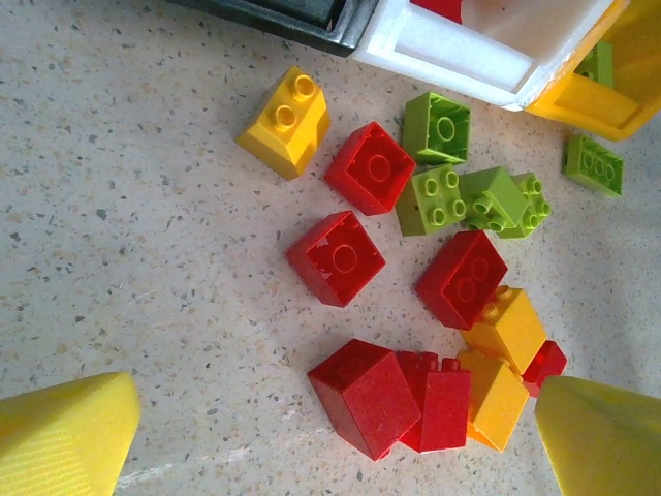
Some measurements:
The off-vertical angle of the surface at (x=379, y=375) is 88 deg.
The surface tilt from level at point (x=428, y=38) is 38 deg.
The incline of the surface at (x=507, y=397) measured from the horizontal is 0 deg.
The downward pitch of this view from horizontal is 60 deg.
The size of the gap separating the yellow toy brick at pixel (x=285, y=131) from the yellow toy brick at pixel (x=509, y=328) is 5 in.
